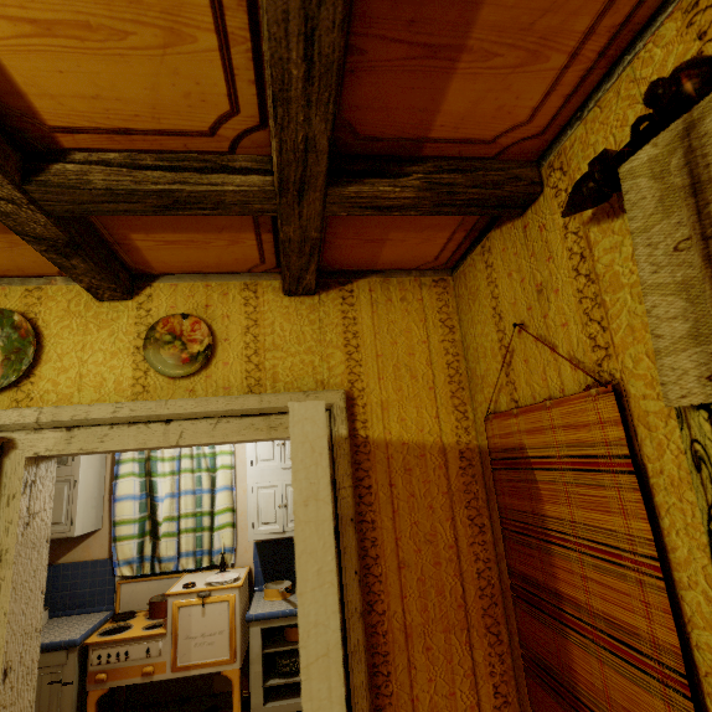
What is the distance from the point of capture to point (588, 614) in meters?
1.17

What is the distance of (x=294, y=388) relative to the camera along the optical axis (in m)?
1.83

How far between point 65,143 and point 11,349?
1054 mm

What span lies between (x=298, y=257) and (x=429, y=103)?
72cm

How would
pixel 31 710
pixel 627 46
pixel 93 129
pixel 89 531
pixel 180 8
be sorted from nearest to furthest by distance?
pixel 180 8
pixel 627 46
pixel 93 129
pixel 31 710
pixel 89 531

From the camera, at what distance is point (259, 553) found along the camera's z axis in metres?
3.96

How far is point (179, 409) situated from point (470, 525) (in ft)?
4.50

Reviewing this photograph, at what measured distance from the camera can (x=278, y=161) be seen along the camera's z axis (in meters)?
1.08

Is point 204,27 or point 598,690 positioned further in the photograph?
point 598,690

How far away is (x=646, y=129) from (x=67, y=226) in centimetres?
162

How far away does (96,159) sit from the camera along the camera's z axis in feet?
3.72

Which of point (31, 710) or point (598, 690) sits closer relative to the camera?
point (598, 690)

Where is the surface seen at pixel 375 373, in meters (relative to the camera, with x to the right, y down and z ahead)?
(0.09, 0.09, 1.90)

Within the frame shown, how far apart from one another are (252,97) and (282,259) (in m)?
0.64

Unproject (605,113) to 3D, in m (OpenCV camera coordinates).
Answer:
(0.66, -0.64, 1.07)

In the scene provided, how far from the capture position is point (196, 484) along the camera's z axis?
3967mm

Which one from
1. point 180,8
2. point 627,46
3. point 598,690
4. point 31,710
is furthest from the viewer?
point 31,710

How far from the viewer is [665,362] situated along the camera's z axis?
29.1 inches

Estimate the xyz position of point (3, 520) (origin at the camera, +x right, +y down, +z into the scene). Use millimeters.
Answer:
(-1366, 637, 1498)

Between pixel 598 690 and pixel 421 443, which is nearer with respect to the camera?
pixel 598 690

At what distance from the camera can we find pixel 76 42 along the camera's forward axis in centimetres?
85

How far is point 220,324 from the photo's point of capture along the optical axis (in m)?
1.85

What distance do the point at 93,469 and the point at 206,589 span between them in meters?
1.59
